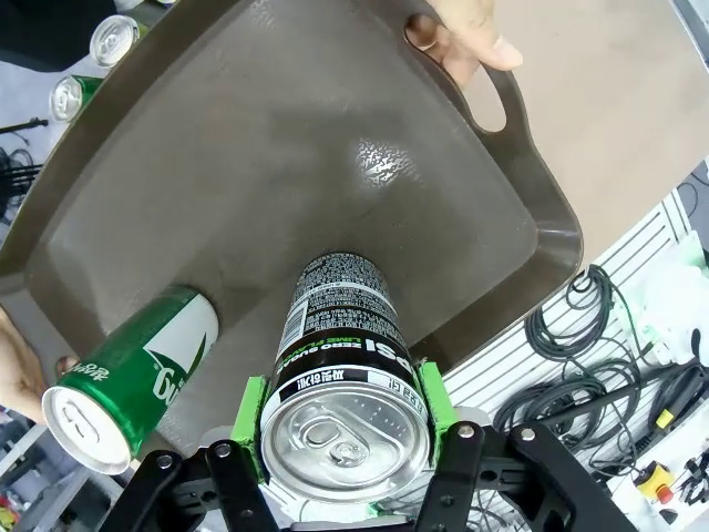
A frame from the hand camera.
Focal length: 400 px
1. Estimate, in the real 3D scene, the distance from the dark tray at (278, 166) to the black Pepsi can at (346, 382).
approximately 6.7 inches
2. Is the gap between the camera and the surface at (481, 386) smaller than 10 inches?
nope
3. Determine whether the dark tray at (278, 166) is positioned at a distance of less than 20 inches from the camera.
yep
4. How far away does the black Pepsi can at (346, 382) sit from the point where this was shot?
approximately 4.3 inches
